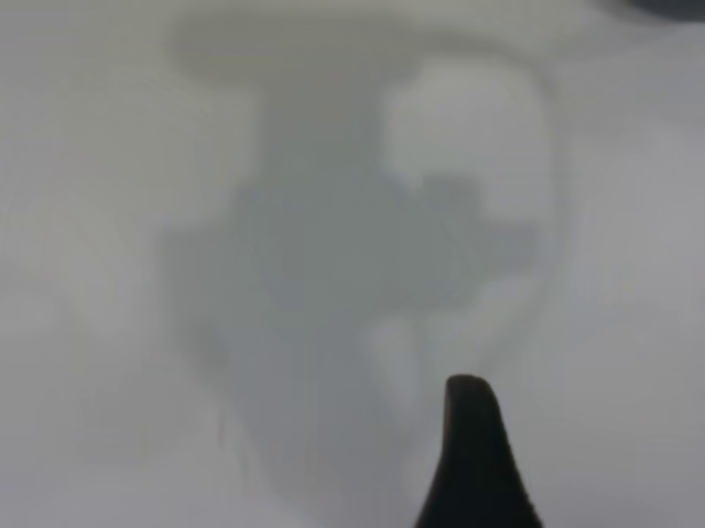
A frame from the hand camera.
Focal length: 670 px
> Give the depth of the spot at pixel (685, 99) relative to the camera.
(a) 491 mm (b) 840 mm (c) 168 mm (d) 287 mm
d
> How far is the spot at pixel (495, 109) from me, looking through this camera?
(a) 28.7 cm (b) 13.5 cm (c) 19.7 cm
a
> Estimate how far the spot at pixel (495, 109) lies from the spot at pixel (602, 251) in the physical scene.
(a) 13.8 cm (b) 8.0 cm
b
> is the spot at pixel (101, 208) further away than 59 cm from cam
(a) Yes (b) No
b
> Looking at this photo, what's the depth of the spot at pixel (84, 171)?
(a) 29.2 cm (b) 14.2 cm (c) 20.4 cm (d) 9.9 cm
a
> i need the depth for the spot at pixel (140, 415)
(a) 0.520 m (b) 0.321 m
b
